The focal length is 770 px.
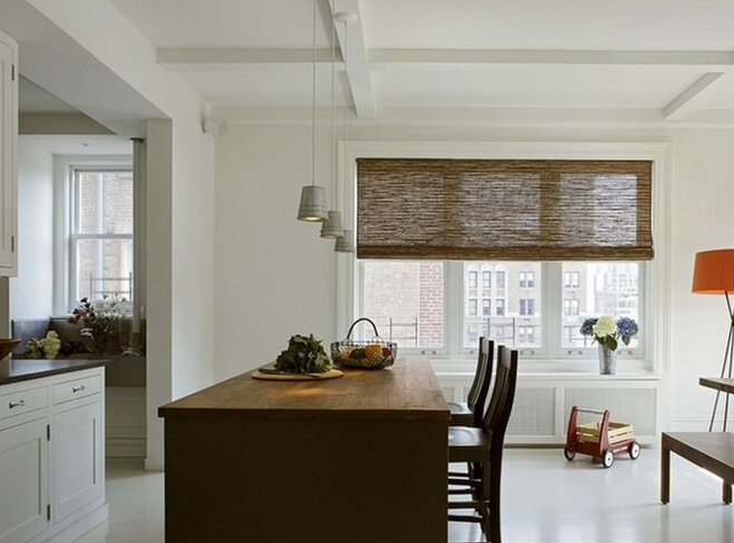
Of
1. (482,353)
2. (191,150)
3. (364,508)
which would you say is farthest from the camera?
(191,150)

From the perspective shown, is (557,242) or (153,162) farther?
(557,242)

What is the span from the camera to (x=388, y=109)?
613 cm

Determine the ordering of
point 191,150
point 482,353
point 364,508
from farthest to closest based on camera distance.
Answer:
1. point 191,150
2. point 482,353
3. point 364,508

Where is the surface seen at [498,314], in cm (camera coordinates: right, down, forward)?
(110, 36, 633)

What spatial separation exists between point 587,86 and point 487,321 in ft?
6.66

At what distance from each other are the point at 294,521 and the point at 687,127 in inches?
200

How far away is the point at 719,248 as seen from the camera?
6.05 m

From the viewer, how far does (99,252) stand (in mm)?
6459

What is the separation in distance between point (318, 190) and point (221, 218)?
115 inches

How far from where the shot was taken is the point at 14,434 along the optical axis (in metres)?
3.21

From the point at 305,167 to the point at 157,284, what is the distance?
1673 mm

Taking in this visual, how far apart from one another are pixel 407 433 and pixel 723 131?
492 cm

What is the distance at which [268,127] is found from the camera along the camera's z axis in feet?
20.5

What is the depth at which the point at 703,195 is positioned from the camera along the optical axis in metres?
6.06

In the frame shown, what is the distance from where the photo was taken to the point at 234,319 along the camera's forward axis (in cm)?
619

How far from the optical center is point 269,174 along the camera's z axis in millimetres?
6213

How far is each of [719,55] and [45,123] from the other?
15.5 feet

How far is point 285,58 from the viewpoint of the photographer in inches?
190

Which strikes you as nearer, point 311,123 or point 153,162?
point 153,162

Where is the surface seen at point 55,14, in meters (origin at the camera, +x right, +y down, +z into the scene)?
(-1.36, -1.13, 3.49)

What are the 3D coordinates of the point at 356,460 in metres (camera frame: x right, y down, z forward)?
(-0.03, 0.57, 2.29)

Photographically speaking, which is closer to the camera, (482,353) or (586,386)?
(482,353)
